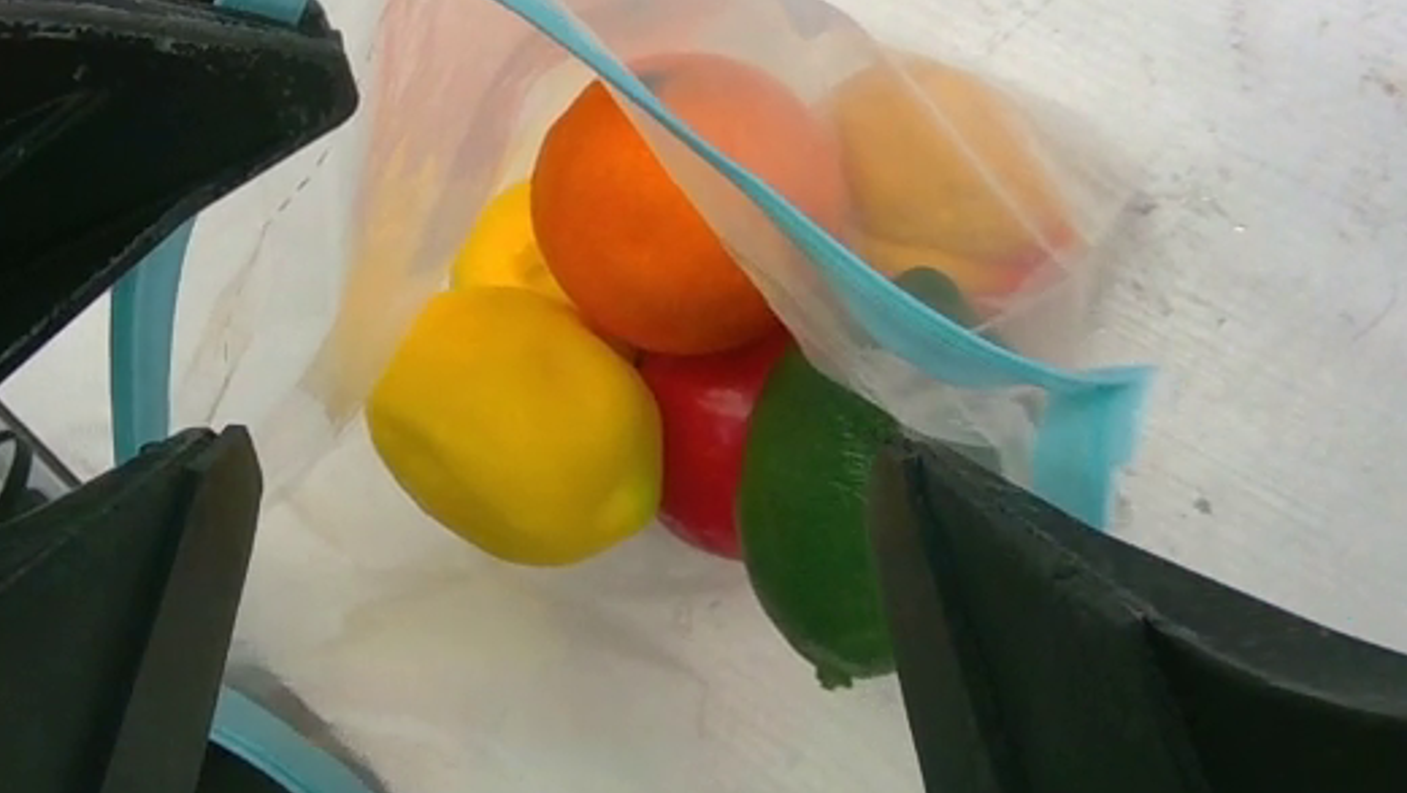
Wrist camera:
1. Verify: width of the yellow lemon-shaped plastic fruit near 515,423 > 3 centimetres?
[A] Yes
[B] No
[A] Yes
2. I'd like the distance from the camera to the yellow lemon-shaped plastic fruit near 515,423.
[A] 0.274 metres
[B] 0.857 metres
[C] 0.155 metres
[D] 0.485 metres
[A] 0.274 metres
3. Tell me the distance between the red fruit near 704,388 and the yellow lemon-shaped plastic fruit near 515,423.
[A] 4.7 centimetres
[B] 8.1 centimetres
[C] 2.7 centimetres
[A] 4.7 centimetres
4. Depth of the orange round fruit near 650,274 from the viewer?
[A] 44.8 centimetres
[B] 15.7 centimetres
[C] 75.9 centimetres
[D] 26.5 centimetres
[D] 26.5 centimetres
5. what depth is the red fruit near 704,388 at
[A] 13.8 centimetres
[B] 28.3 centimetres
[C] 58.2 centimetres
[B] 28.3 centimetres
